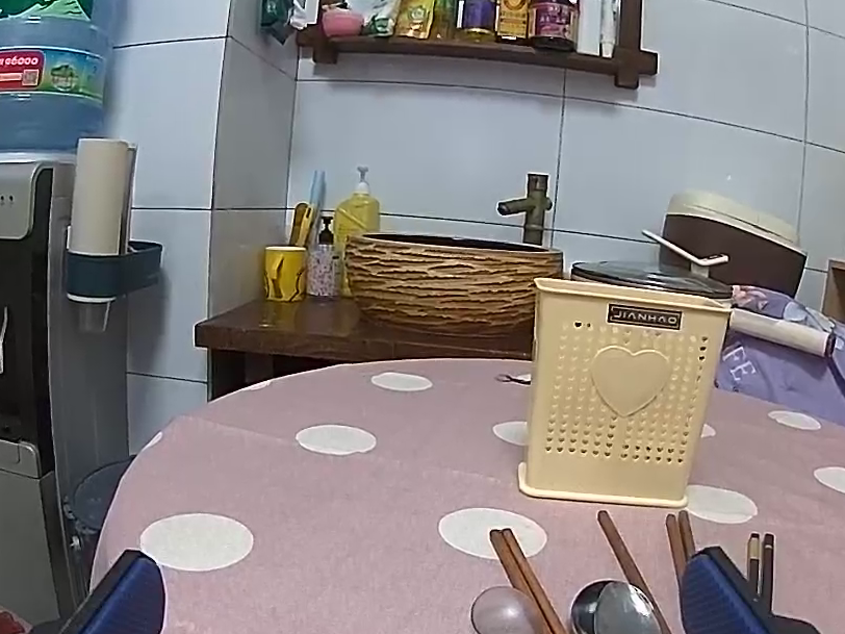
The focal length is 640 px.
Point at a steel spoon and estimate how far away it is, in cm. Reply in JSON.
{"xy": [502, 616], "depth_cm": 29.5}
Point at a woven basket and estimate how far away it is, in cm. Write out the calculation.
Location: (404, 278)
Edges: (448, 329), (456, 239)
Span in pixels = √((456 − 448)² + (329 − 239)²) = 90 px
Physical span ≈ 14.1 cm
Distance from the camera = focal length × physical span / span in pixels = 640 × 14.1 / 90 = 100.3 cm
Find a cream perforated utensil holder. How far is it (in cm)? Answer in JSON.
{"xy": [623, 358], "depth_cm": 43.0}
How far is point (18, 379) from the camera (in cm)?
81.3
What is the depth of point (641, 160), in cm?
129.5
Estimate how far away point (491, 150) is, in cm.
132.3
